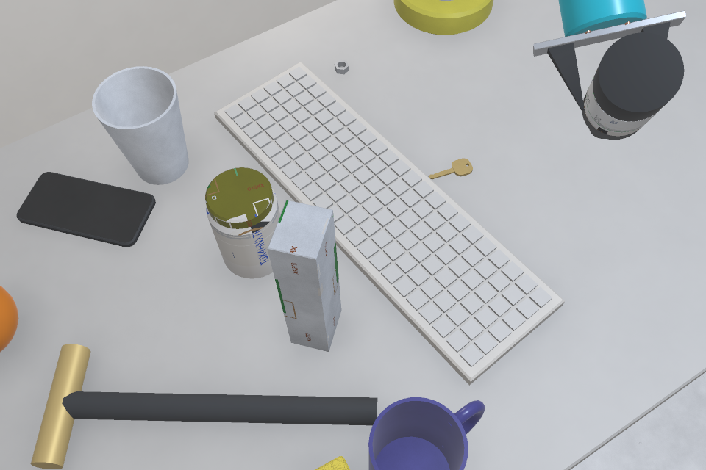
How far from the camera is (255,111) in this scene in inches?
32.24

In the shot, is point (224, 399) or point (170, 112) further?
point (170, 112)

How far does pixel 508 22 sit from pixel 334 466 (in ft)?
2.030

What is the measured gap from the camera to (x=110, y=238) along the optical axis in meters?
0.742

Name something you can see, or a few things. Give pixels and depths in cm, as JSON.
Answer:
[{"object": "cup", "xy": [138, 106], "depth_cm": 76.5}, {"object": "bottle", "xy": [632, 85], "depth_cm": 51.9}]

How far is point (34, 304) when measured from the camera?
2.335ft

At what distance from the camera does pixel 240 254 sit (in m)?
0.673

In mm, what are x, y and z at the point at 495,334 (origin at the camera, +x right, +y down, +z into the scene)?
(136, 95, 664)

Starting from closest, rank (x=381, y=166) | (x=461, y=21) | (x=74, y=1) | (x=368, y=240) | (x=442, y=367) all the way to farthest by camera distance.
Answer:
(x=442, y=367), (x=368, y=240), (x=381, y=166), (x=461, y=21), (x=74, y=1)

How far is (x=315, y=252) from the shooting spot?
1.713 ft

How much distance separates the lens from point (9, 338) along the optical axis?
66.4 cm

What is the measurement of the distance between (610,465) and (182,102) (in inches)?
37.06

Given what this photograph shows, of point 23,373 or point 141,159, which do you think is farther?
point 141,159

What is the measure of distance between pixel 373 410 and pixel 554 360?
0.185 metres

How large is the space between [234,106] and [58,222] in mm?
237

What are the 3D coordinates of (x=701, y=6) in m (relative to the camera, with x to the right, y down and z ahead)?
(0.463, -0.304, 0.921)

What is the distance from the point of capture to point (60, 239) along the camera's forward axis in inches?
29.62

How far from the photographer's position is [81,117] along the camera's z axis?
84.3 centimetres
